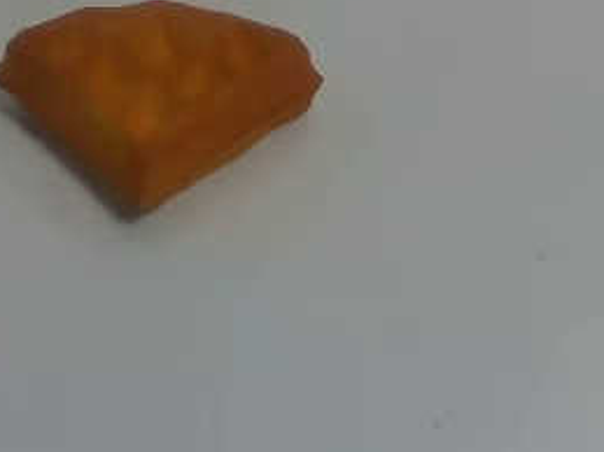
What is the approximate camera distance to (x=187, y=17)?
50.6cm

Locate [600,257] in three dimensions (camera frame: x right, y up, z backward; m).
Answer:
(0.102, -0.011, -0.476)

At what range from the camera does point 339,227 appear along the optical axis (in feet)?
1.59

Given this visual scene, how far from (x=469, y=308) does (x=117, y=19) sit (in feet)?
0.54

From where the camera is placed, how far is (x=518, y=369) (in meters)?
0.45

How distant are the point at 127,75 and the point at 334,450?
152 mm

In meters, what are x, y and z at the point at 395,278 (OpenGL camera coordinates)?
(0.031, -0.018, -0.472)

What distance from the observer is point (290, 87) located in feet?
1.63

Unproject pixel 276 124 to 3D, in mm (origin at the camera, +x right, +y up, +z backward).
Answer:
(-9, 37, -505)

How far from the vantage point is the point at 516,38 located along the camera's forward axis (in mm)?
541

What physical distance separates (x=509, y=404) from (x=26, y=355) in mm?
154

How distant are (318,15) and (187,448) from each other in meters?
0.20

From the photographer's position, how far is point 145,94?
1.592 feet

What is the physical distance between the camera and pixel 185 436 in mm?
436

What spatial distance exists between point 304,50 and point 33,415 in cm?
15.9

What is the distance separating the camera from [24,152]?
1.666 ft

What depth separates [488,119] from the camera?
51.5 cm

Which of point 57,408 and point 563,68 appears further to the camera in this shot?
point 563,68

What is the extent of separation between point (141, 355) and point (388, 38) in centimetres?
16.7
